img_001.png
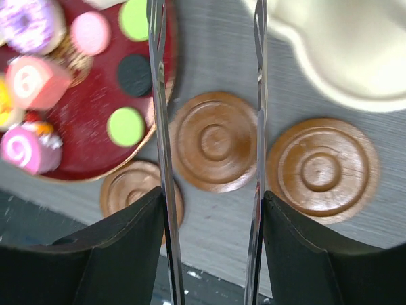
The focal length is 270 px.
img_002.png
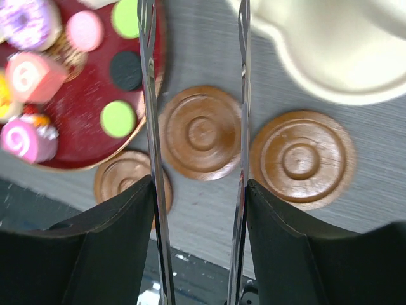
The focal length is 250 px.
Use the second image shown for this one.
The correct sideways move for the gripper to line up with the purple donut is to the left.
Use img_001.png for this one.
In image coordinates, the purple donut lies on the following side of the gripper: left.
